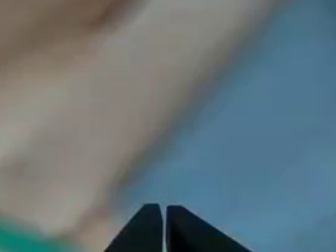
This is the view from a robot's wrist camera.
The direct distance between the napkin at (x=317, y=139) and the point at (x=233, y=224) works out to 0.058 meters.
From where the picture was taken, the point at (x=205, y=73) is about 0.165 meters away.
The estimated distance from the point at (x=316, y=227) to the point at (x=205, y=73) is 0.119 meters.
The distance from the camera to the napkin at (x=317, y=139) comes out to 0.195 meters.
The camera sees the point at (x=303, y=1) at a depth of 0.163 meters.
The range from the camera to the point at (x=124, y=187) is 0.177 meters.
